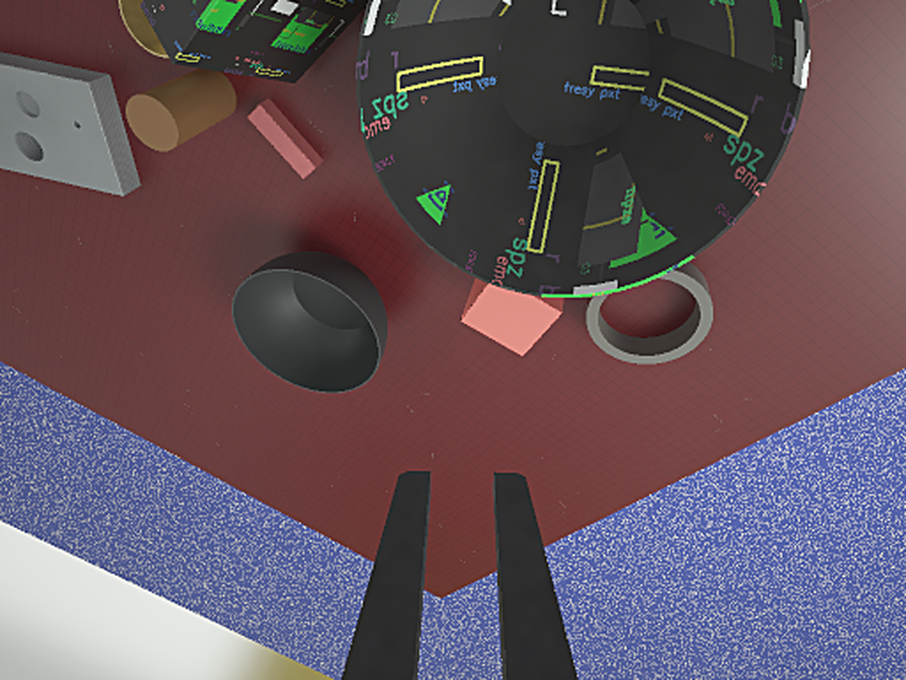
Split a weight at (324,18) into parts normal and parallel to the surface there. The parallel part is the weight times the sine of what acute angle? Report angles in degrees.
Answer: 66 degrees.
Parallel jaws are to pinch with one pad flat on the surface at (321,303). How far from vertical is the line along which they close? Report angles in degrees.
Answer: 0 degrees.
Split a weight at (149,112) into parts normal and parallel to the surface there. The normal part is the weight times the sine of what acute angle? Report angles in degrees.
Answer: 90 degrees.
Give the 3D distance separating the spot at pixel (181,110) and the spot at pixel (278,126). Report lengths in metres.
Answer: 0.067 metres.
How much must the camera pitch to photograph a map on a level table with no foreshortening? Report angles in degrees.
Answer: 41 degrees.
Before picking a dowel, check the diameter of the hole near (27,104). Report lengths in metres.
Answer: 0.020 metres.
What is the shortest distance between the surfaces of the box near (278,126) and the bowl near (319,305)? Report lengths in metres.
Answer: 0.058 metres.
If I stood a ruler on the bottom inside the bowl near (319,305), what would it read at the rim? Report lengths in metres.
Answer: 0.064 metres.
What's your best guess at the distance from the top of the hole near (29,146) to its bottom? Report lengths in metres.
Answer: 0.016 metres.
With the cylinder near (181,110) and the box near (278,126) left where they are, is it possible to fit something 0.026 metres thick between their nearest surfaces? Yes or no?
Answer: No.
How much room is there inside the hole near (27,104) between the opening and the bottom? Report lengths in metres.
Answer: 0.005 metres.
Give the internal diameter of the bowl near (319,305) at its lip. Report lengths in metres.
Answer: 0.130 metres.
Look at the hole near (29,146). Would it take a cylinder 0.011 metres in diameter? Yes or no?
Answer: Yes.
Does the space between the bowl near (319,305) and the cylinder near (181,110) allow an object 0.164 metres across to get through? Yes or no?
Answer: No.
